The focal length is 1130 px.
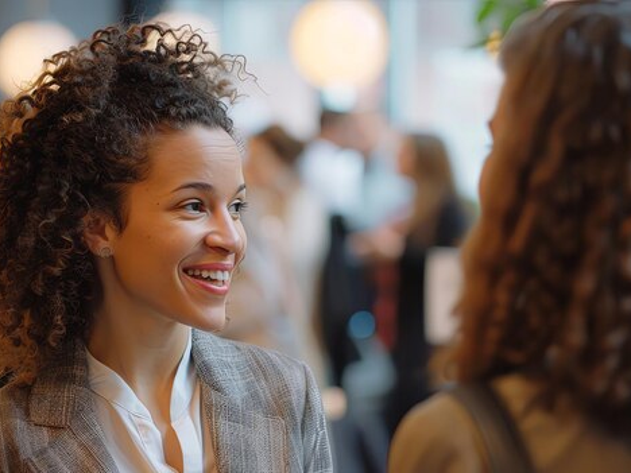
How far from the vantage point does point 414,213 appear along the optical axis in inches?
233

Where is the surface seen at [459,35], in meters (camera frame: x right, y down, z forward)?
(1.31, -1.84, 10.38)

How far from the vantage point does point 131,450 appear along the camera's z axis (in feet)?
6.14

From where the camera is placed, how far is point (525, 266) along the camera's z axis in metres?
1.32

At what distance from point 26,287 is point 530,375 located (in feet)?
3.18

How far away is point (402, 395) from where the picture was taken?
6127mm

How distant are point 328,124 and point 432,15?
2.77 m

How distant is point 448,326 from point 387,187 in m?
3.91

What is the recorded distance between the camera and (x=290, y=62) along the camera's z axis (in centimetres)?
1144

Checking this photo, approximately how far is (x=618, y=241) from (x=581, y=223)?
5 centimetres

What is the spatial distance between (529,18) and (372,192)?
732cm

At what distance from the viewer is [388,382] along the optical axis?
6654mm

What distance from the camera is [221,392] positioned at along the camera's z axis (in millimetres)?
1977

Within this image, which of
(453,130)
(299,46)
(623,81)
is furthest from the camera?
(453,130)

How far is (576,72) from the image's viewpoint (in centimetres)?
131

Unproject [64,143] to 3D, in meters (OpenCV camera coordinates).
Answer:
(-0.42, -0.16, 1.91)

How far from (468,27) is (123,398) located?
8748 mm

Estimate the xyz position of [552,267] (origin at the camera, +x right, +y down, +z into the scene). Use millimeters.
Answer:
(272, 36, 1303)

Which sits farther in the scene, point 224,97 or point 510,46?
point 224,97

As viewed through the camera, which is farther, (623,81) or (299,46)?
(299,46)

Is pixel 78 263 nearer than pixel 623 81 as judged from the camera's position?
No

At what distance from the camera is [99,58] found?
1957mm

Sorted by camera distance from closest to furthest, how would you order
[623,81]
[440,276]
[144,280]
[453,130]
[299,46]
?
[623,81], [144,280], [440,276], [299,46], [453,130]
